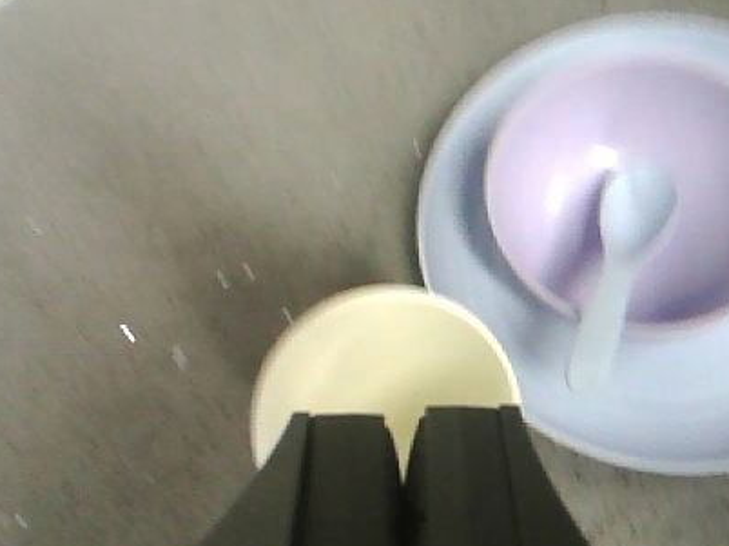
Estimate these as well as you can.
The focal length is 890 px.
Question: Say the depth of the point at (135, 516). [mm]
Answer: Somewhere near 425 millimetres.

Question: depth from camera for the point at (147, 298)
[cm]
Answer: Roughly 46.9 centimetres.

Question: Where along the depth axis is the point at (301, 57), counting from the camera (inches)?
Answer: It's roughly 20.2 inches from the lens.

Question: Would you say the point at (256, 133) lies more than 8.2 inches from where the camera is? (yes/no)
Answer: Yes

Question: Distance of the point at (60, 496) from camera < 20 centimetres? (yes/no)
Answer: No

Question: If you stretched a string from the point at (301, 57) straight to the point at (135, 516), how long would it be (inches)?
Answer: About 10.3 inches.

